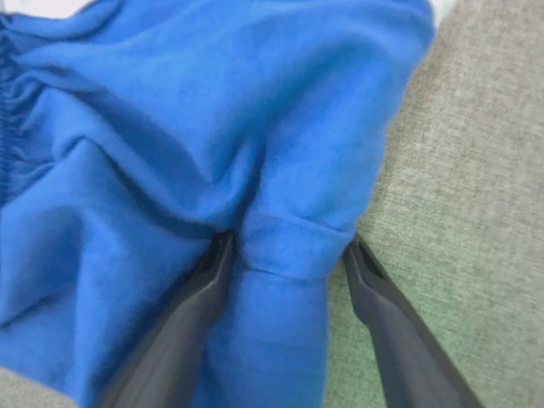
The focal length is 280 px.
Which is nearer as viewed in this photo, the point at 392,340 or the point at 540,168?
the point at 392,340

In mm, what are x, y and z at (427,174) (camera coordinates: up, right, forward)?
(10, 53, 92)

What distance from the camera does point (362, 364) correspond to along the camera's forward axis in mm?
99

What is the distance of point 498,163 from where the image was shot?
0.089 meters

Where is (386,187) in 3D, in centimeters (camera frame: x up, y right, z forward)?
(0.6, 3.9, 9.3)

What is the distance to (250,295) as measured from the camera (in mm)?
89

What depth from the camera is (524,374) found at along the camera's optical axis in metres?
0.090

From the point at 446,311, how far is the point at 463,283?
0.012m

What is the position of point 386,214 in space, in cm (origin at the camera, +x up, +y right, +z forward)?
(-0.4, 3.9, 9.3)

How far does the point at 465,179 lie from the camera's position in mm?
91

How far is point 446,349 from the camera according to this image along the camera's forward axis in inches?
3.67

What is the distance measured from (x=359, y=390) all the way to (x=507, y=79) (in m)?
0.123

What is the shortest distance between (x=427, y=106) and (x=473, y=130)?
18 mm

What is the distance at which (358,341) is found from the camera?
0.098 meters

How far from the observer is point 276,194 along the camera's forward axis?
84 millimetres

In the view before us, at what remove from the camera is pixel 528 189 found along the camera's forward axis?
0.088 metres

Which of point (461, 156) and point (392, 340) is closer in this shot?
point (392, 340)

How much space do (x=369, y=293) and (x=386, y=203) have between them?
1.29 inches

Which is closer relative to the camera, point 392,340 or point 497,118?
point 392,340

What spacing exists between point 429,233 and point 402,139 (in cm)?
3.3
